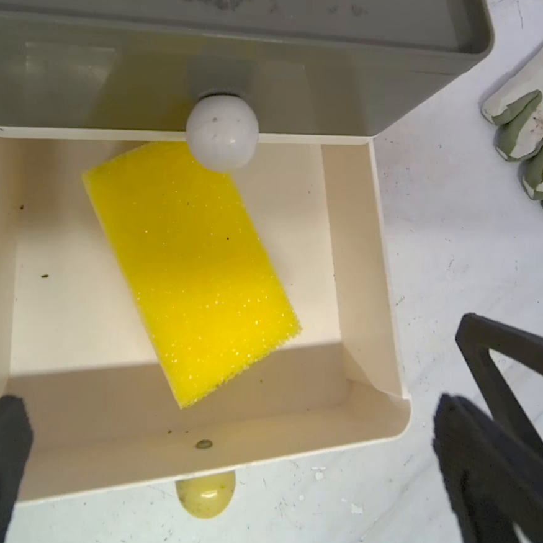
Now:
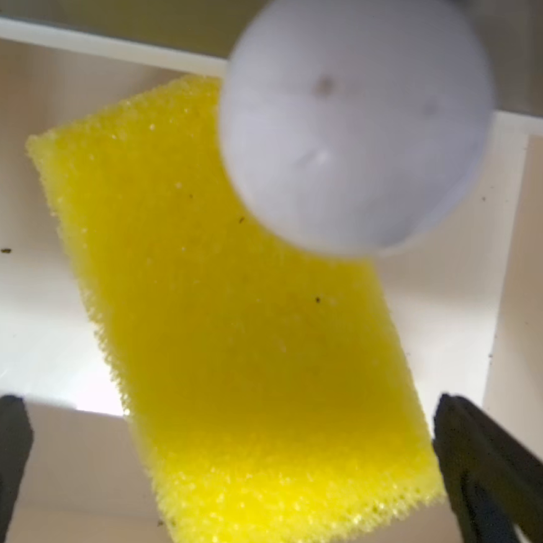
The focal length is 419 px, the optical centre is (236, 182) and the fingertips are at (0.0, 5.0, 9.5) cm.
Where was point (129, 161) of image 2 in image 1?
[131, 179]
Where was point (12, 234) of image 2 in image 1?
[46, 266]
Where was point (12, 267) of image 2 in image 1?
[50, 285]
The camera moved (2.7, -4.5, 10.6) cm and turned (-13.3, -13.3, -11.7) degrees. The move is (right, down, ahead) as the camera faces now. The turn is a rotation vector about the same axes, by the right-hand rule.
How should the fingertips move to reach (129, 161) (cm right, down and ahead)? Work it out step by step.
Match in image 1: (131, 179)
Lens distortion: small
Corrected for the turn = (131, 179) rotated by (13.3, 13.3, 11.7) degrees = (241, 70)
Shift in x = 241 − 129 = 112 px
Pixels from centre = 241 − 236 = 5 px
Depth = (focal length × move right − pixels from centre × move ahead) / shift = (419 × 2.7 − 5 × 10.6) / 112 = (1131.3 − 53) / 112 = 1078.3 / 112 = 9.6 cm
Right of the camera = (x − centre x) × depth / focal length = (129 − 236) × 9.6 / 419 = -2.5 cm
Down from the camera = (y − centre y) × depth / focal length = (161 − 182) × 9.6 / 419 = -0.5 cm
Offset = (right, down, depth) − fingertips = (-2.5, -0.5, 9.6) − (0.0, 5.0, 9.5) = (-2.5, -5.5, 0.1) cm
Would the fingertips close on that exact spot? no
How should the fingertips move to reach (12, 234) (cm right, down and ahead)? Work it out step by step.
Match in image 1: (46, 266)
Lens distortion: small
Corrected for the turn = (46, 266) rotated by (13.3, 13.3, 11.7) degrees = (153, 138)
Shift in x = 153 − 12 = 141 px
Pixels from centre = 153 − 236 = -83 px
Depth = (focal length × move right − pixels from centre × move ahead) / shift = (419 × 2.7 − (-83) × 10.6) / 141 = (1131.3 − (-879.8)) / 141 = 2011.1 / 141 = 14.3 cm
Right of the camera = (x − centre x) × depth / focal length = (12 − 236) × 14.3 / 419 = -7.6 cm
Down from the camera = (y − centre y) × depth / focal length = (234 − 182) × 14.3 / 419 = 1.8 cm
Offset = (right, down, depth) − fingertips = (-7.6, 1.8, 14.3) − (0.0, 5.0, 9.5) = (-7.6, -3.2, 4.8) cm
Would the fingertips close on that exact spot? no
